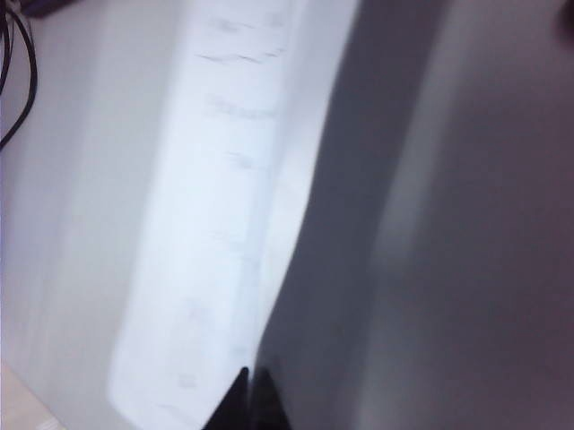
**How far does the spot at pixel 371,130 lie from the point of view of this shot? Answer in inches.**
6.7

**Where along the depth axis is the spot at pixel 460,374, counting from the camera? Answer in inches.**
5.8

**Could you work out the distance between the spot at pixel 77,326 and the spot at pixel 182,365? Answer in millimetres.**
125

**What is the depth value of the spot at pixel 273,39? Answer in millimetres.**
203

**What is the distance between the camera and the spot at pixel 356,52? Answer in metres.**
0.174

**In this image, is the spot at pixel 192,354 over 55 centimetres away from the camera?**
No

